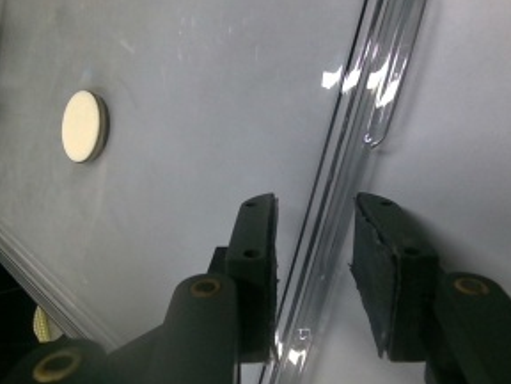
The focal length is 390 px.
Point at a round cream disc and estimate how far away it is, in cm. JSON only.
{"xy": [84, 120], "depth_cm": 18.6}
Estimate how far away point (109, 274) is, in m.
0.183
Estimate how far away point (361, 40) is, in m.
0.106
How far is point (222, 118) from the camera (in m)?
0.138
